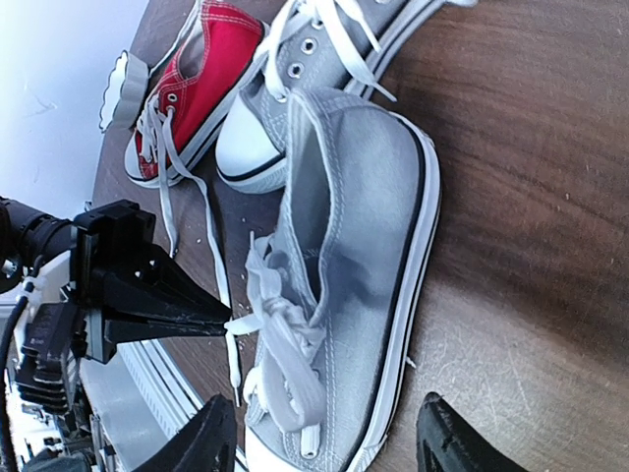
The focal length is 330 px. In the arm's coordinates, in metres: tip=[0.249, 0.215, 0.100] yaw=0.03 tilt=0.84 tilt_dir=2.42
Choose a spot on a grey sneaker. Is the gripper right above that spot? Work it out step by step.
Grey sneaker: pixel (337, 274)
Where the gripper would land: (433, 351)
Offset right in the picture ≈ -0.029 m
Offset up in the picture ≈ 0.042 m
Picture right, in the arm's axes = (cos(yaw), sin(yaw)) = (cos(0.03), sin(0.03)) = (1.000, 0.030)
Picture up, in the arm's axes = (-sin(yaw), cos(yaw)) = (-0.030, 1.000)
Move = offset right × picture right + offset up × picture up = -0.029 × (1.000, 0.030) + 0.042 × (-0.030, 1.000) = (-0.030, 0.041) m
New position = tip + move = (0.249, 0.215) + (-0.030, 0.041) = (0.219, 0.256) m
Length of the move = √((-0.030)² + 0.041²) = 0.051 m
Lined up (within 0.02 m)? 0.051 ≥ 0.02, so no
